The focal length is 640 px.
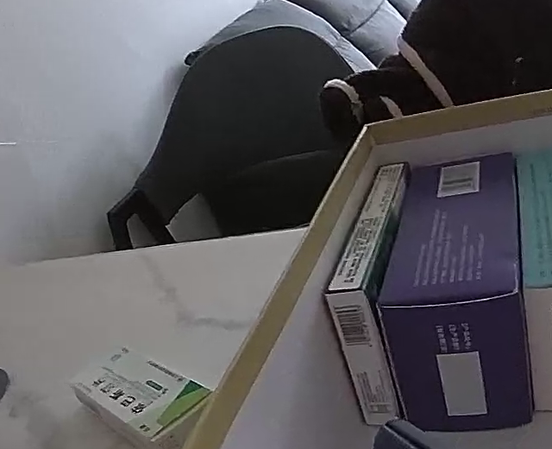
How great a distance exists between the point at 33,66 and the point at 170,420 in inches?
34.86

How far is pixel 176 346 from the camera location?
0.475 metres

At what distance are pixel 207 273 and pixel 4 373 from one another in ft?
0.657

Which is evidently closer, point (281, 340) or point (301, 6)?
point (281, 340)

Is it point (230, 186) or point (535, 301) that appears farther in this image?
point (230, 186)

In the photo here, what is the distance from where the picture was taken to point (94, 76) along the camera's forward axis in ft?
3.962

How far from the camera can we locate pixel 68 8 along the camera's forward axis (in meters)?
1.163

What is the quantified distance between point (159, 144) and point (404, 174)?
93.3 cm

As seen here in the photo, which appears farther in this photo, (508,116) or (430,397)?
(508,116)

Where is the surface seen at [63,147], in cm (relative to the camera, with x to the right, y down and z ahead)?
(-37.7, -14.2, 110.9)

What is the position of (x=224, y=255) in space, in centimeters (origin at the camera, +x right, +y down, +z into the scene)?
(-4.7, 2.8, 59.3)

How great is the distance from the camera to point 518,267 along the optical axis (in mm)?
281

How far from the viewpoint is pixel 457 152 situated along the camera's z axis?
15.49 inches

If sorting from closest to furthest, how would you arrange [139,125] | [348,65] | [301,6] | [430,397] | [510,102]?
[430,397] → [510,102] → [348,65] → [139,125] → [301,6]

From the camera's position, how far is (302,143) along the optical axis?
1.266 meters

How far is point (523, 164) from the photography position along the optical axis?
368 millimetres

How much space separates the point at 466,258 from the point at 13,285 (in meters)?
0.561

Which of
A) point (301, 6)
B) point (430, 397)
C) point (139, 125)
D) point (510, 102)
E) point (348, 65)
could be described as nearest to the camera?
point (430, 397)

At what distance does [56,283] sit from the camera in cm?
66.1

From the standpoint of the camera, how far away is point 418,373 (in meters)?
0.299

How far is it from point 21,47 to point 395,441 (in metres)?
1.091

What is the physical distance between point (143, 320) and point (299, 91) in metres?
0.773

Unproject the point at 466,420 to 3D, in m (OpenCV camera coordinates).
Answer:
(0.097, 0.094, 0.302)
